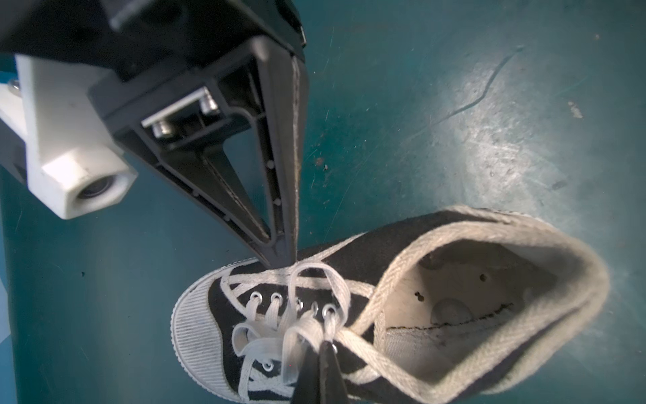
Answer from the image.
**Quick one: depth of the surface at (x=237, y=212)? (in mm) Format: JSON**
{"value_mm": 90}

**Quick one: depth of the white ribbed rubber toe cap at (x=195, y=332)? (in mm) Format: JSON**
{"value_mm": 150}

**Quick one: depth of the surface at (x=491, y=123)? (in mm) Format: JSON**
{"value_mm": 149}

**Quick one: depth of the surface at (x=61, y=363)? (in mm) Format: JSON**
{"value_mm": 246}

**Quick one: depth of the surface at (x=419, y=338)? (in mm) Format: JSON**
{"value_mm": 128}

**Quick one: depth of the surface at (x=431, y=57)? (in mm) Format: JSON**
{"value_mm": 161}

